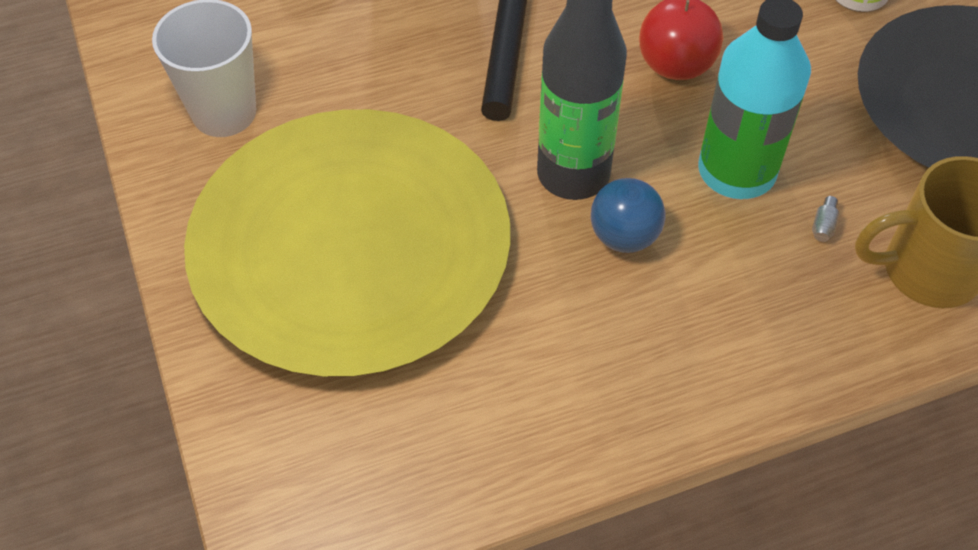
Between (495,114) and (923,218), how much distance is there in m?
0.347

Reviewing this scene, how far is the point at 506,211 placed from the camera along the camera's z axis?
0.917m

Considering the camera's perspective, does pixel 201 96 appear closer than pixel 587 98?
No

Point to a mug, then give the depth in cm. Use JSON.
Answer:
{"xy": [927, 244], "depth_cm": 84.7}

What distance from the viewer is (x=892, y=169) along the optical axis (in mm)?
966

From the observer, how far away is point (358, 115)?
0.971m

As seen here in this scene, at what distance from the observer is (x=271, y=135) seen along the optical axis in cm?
96.0

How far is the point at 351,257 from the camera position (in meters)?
0.915

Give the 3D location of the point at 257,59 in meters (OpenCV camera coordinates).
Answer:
(-0.201, -0.187, 1.033)

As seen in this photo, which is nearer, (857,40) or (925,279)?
(925,279)

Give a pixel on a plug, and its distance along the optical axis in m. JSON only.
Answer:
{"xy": [826, 219], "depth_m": 0.917}

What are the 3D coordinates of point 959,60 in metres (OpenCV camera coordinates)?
(0.405, -0.185, 1.025)

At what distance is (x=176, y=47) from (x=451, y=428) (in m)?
0.385

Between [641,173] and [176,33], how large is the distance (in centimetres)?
38.9

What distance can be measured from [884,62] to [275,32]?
1.728 ft

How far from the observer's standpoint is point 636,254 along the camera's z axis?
0.921m

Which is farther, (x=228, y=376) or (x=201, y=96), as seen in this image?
(x=201, y=96)

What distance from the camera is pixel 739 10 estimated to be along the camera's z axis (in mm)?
1064

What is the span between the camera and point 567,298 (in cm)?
89.9
